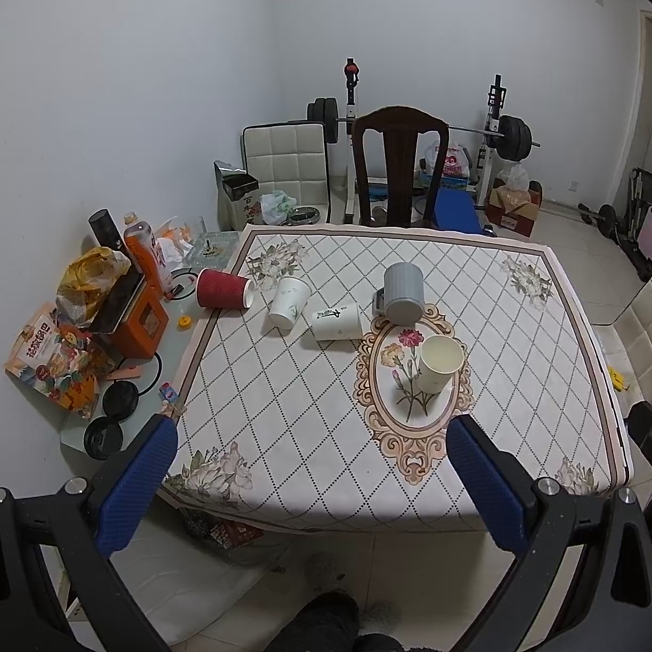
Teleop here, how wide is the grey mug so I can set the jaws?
0.086 m

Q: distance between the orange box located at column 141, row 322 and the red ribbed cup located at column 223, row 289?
0.187 m

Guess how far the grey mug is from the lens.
0.595 m

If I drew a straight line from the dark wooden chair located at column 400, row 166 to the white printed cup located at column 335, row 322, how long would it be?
1.022 m

